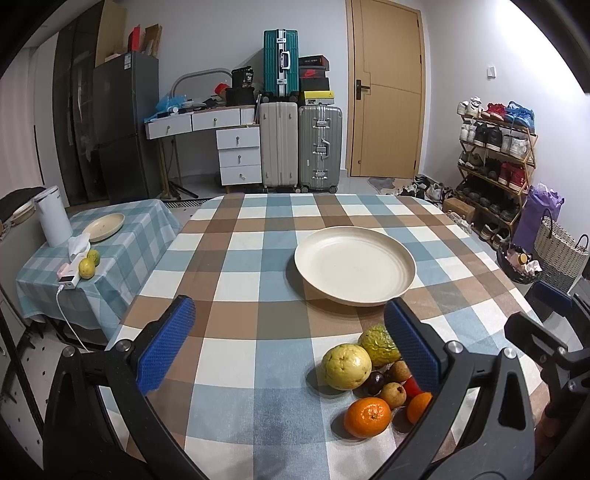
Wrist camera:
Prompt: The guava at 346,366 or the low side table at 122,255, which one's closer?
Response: The guava is in front.

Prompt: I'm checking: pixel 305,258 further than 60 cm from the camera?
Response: no

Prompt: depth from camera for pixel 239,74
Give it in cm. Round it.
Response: Estimated at 143 cm.

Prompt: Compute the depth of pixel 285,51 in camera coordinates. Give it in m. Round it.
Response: Maybe 1.35 m.

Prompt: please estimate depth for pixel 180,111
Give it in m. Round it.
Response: The depth is 1.55 m.

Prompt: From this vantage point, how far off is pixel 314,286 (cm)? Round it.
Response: Depth: 29 cm.

